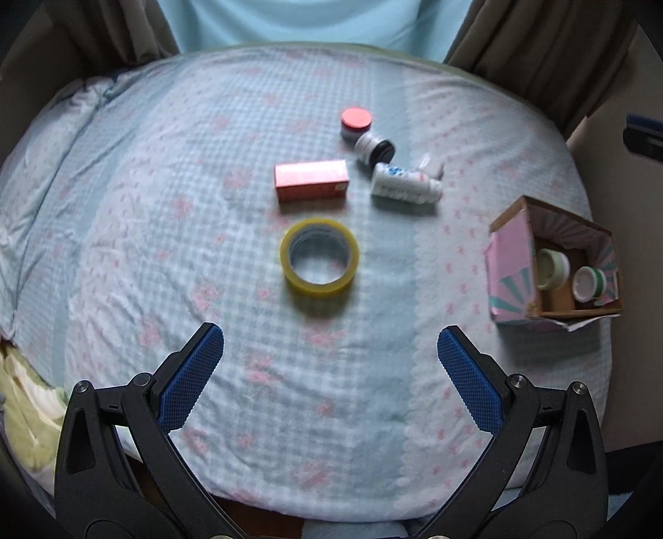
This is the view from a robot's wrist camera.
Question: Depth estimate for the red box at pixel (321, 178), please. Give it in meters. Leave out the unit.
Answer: 0.344

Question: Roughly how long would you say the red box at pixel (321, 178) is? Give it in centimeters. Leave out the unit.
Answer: 10.2

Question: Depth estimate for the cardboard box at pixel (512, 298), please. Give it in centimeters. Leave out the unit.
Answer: 28.7

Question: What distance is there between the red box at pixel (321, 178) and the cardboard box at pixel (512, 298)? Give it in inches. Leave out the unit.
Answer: 12.5

